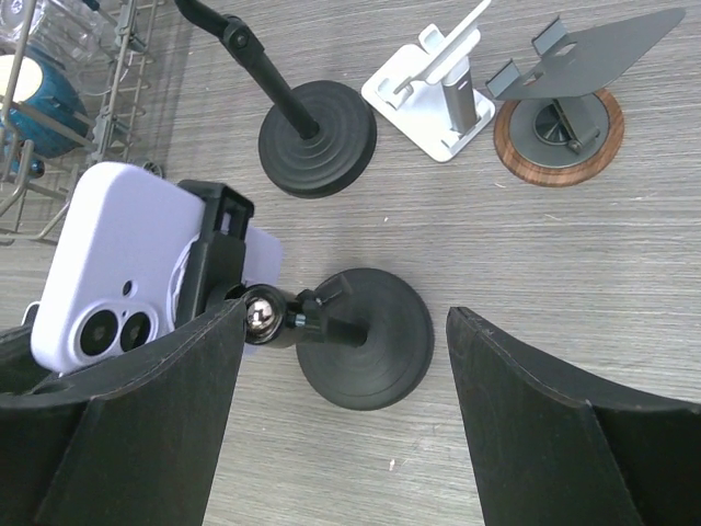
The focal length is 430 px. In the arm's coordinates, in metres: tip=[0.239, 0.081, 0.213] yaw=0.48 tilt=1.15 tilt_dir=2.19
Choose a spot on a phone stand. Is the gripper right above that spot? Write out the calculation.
Phone stand: at (362, 340)
Where the gripper would land: (424, 346)
Gap right in the image ~ -0.046 m
Gap up in the image ~ 0.005 m
Image right, in the arm's axes = (cos(yaw), sin(yaw)) = (cos(0.48), sin(0.48)) = (0.887, 0.462)
Image up, in the arm's axes = (-sin(yaw), cos(yaw)) = (-0.462, 0.887)
Move = gap right * image right + gap up * image up = -0.046 * (0.887, 0.462) + 0.005 * (-0.462, 0.887) = (-0.043, -0.017) m
Goal = tip + move = (0.239, 0.081) + (-0.043, -0.017) = (0.196, 0.064) m
Distance to move = sqrt((-0.043)**2 + (-0.017)**2) = 0.046 m
Lined up (within 0.02 m)? 0.046 >= 0.02, so no
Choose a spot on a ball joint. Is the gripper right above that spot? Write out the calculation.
Ball joint: at (261, 318)
Where the gripper would land: (424, 346)
Gap right in the image ~ -0.046 m
Gap up in the image ~ 0.004 m
Image right, in the arm's axes = (cos(yaw), sin(yaw)) = (cos(0.48), sin(0.48)) = (0.887, 0.462)
Image up, in the arm's axes = (-sin(yaw), cos(yaw)) = (-0.462, 0.887)
Move = gap right * image right + gap up * image up = -0.046 * (0.887, 0.462) + 0.004 * (-0.462, 0.887) = (-0.043, -0.018) m
Goal = tip + move = (0.239, 0.081) + (-0.043, -0.018) = (0.196, 0.063) m
Distance to move = sqrt((-0.043)**2 + (-0.018)**2) = 0.047 m
Lined up (within 0.02 m)? 0.047 >= 0.02, so no
